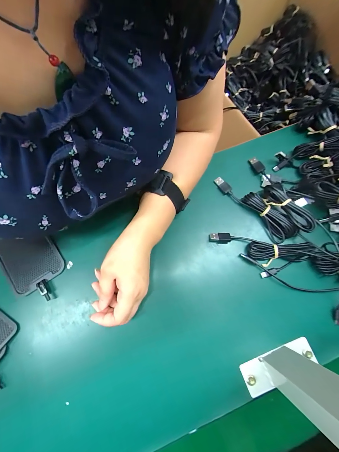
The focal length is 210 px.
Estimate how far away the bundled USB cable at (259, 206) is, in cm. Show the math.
Edge pixels: (219, 176), (285, 239)
Real size ~ 14.4 cm
Size in the image = sqrt((285 - 219)**2 + (239 - 176)**2) = 91 px
Depth = focal length * real size / size in the image = 210 * 14.4 / 91 = 33.2 cm
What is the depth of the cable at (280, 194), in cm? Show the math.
Edge pixels: (248, 161), (313, 229)
Real size ~ 14.8 cm
Size in the image = sqrt((313 - 248)**2 + (229 - 161)**2) = 94 px
Depth = focal length * real size / size in the image = 210 * 14.8 / 94 = 33.1 cm
